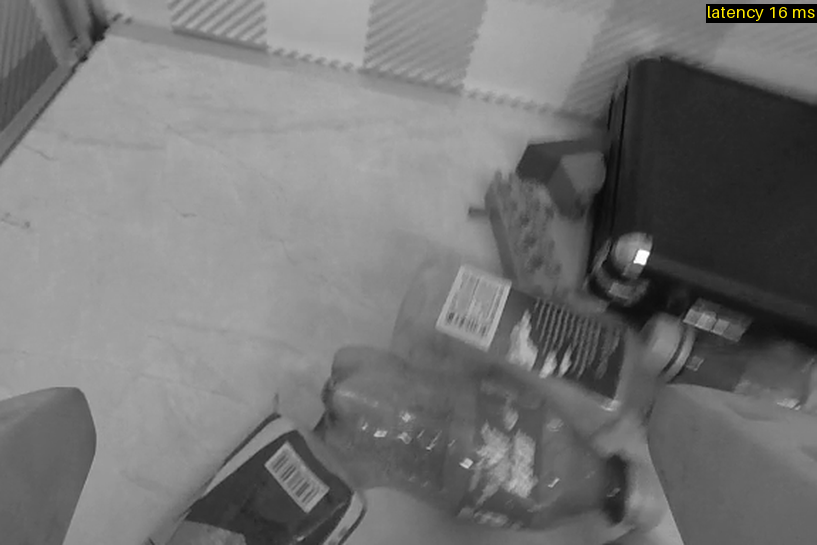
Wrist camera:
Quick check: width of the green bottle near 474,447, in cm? 5.6 cm.
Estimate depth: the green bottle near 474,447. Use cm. 23.5 cm.
